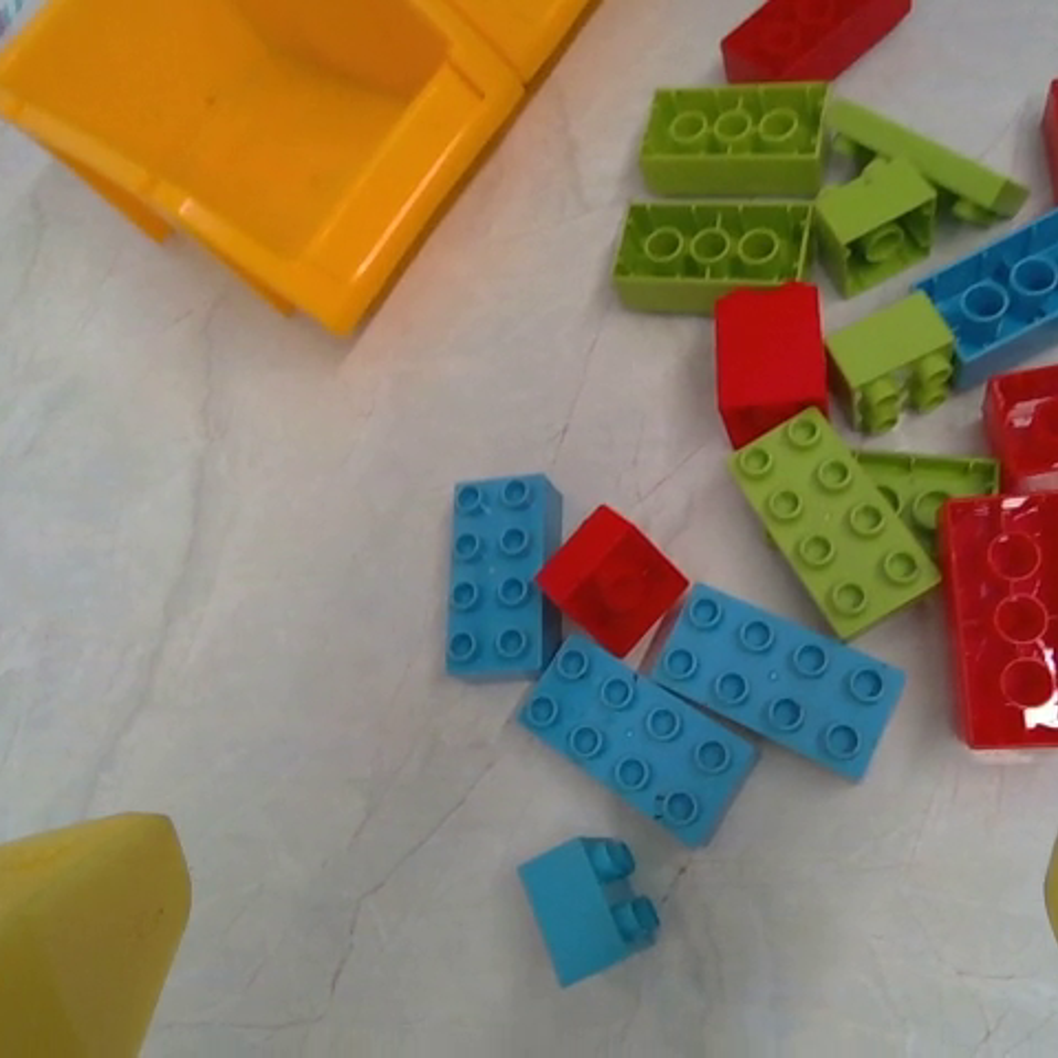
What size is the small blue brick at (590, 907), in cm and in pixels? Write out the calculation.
True span ≈ 3.1 cm
Edges: (562, 846), (615, 962)
Apparent span = √((615 - 562)² + (962 - 846)²) = 128 px
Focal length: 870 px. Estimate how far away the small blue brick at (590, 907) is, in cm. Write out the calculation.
Depth = focal length · true span / apparent span = 870 · 3.1 / 128 = 21.1 cm
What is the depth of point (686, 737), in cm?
23.9
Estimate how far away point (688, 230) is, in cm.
30.0
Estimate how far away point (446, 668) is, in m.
0.266
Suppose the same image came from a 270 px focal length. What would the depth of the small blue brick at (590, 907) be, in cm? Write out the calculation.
Depth = focal length · true span / apparent span = 270 · 3.1 / 128 = 6.5 cm
